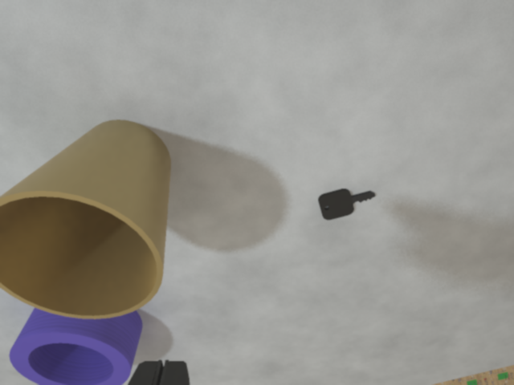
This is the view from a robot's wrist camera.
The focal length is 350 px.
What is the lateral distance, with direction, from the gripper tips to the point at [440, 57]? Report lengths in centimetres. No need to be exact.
Right 14 cm
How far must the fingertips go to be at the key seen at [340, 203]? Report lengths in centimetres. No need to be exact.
21 cm
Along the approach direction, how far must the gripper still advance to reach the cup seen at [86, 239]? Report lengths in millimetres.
121 mm
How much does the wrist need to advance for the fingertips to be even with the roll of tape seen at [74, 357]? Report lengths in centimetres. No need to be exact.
16 cm
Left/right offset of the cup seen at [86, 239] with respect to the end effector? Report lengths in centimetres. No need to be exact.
Left 9 cm
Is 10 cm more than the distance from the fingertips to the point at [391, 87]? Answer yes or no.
No
